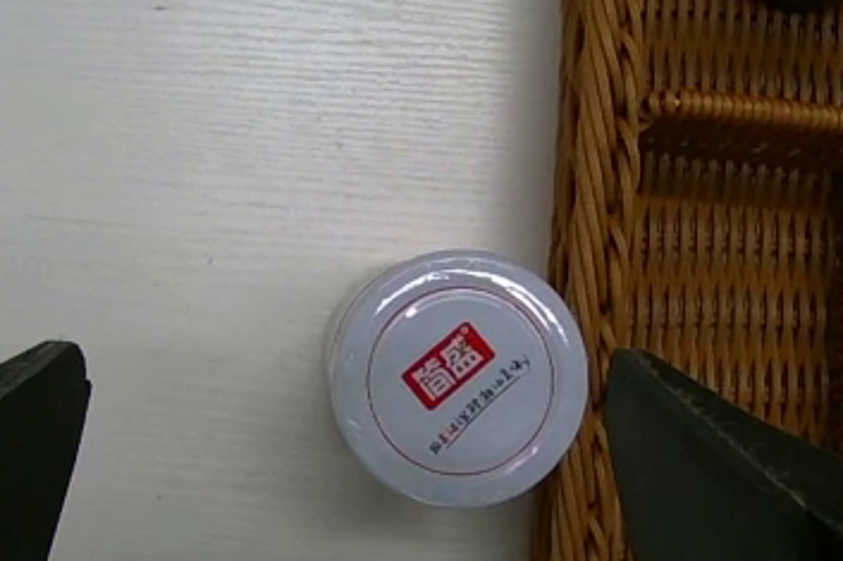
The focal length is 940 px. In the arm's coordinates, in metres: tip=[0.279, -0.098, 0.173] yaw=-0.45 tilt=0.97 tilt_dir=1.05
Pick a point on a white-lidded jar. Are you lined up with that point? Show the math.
White-lidded jar: at (457, 361)
Going straight down, the gripper lands at: (305, 354)
Error right in the image ≈ 0.032 m
Error up in the image ≈ 0.000 m
Image right, in the arm's axes = (cos(yaw), sin(yaw)) = (cos(-0.45), sin(-0.45)) = (0.900, -0.435)
Image up, in the arm's axes = (-sin(yaw), cos(yaw)) = (0.435, 0.900)
Move = error right · image right + error up · image up = 0.032 · (0.900, -0.435) + 0.000 · (0.435, 0.900) = (0.029, -0.014) m
Goal = tip + move = (0.279, -0.098) + (0.029, -0.014) = (0.308, -0.112) m
Distance to move = √(0.029² + (-0.014)²) = 0.032 m
Lined up (within 0.02 m)? 0.032 ≥ 0.02, so no
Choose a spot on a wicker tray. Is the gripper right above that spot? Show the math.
Wicker tray: at (782, 182)
Going straight down, the gripper lands at: (305, 354)
Error right in the image ≈ 0.162 m
Error up in the image ≈ 0.060 m
Image right, in the arm's axes = (cos(yaw), sin(yaw)) = (cos(-0.45), sin(-0.45)) = (0.900, -0.435)
Image up, in the arm's axes = (-sin(yaw), cos(yaw)) = (0.435, 0.900)
Move = error right · image right + error up · image up = 0.162 · (0.900, -0.435) + 0.060 · (0.435, 0.900) = (0.172, -0.016) m
Goal = tip + move = (0.279, -0.098) + (0.172, -0.016) = (0.451, -0.114) m
Distance to move = √(0.172² + (-0.016)²) = 0.173 m
Lined up (within 0.02 m)? 0.173 ≥ 0.02, so no
